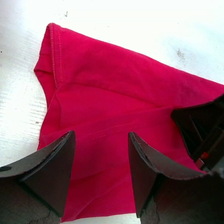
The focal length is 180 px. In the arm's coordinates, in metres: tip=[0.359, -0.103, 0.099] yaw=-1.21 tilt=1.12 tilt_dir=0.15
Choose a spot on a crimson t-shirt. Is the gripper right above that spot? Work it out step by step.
Crimson t-shirt: pixel (100, 79)
Spot straight below the gripper: (81, 139)
Offset right in the image ~ 0.019 m
Offset up in the image ~ 0.073 m
Image right, in the arm's axes = (cos(yaw), sin(yaw)) = (cos(-1.21), sin(-1.21)) = (0.353, -0.936)
Image up, in the arm's axes = (-sin(yaw), cos(yaw)) = (0.936, 0.353)
Move = offset right * image right + offset up * image up = 0.019 * (0.353, -0.936) + 0.073 * (0.936, 0.353) = (0.075, 0.008) m
Goal = tip + move = (0.359, -0.103) + (0.075, 0.008) = (0.434, -0.095) m
Distance to move = sqrt(0.075**2 + 0.008**2) = 0.075 m
Lined up (within 0.02 m)? 0.075 >= 0.02, so no
